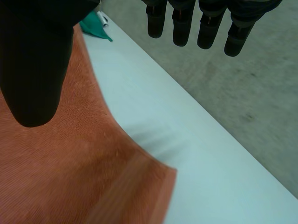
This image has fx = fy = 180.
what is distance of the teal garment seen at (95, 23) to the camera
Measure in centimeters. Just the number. 53.5
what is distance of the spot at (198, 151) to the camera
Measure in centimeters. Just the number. 39.3
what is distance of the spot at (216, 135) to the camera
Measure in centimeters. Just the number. 50.7
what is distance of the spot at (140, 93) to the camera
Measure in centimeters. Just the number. 44.2
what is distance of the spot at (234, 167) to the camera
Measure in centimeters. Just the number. 42.4
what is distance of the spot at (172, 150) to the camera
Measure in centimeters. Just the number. 34.4
